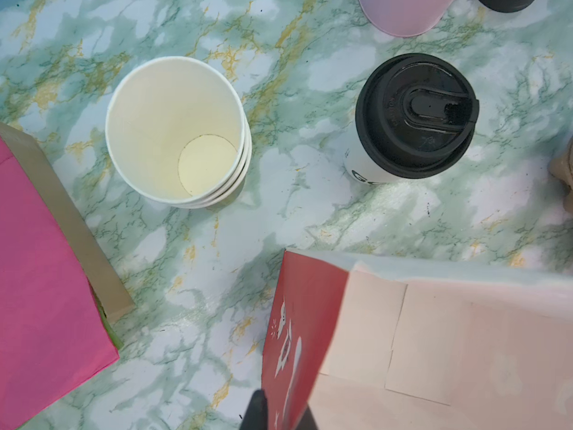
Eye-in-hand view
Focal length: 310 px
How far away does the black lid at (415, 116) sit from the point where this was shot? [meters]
Roughly 0.220 m.

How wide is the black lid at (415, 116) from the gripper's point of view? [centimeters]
The black lid at (415, 116): about 8.3 cm.

